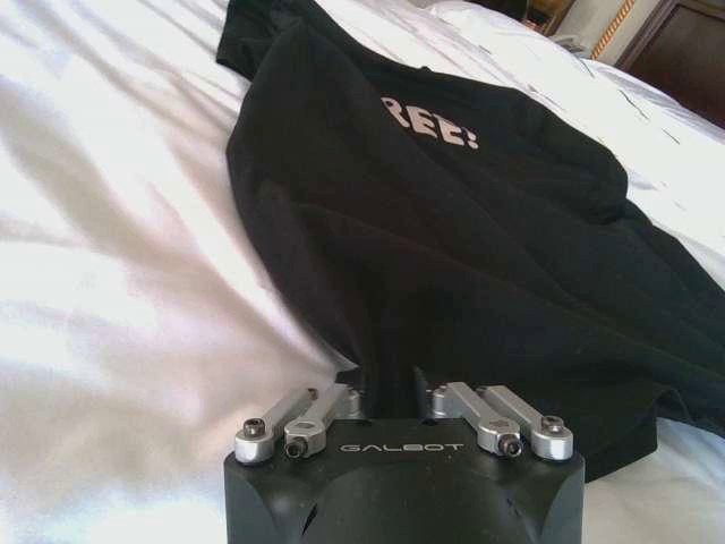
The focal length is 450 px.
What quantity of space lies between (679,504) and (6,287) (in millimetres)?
332

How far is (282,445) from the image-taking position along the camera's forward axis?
0.131m

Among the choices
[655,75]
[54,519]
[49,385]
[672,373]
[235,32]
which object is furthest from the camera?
[655,75]

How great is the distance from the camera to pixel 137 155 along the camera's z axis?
25.4 cm

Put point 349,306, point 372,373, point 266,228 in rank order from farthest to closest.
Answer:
point 266,228 → point 349,306 → point 372,373

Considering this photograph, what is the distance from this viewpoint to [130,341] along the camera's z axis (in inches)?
7.00

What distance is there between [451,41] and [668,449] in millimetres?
919

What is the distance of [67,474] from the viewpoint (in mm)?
137

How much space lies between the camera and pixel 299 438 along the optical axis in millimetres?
123

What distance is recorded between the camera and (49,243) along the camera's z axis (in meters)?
0.191

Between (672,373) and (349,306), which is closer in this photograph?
(349,306)

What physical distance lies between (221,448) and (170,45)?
36.6 cm

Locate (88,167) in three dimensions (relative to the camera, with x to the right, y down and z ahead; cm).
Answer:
(-14.5, -5.8, 23.3)

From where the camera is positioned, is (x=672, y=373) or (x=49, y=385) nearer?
(x=49, y=385)

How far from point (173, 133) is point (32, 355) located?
173 millimetres

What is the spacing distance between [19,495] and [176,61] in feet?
1.163

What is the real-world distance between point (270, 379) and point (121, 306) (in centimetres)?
6.9

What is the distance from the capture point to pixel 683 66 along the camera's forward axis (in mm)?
1785

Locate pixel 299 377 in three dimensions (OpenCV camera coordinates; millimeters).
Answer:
(-29, 44, 198)

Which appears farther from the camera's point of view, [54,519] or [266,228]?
[266,228]

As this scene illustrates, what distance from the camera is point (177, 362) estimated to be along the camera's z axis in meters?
0.180

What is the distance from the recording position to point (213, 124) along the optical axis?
31.3 centimetres

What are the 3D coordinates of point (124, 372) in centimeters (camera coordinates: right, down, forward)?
(-9.1, 3.6, 16.8)
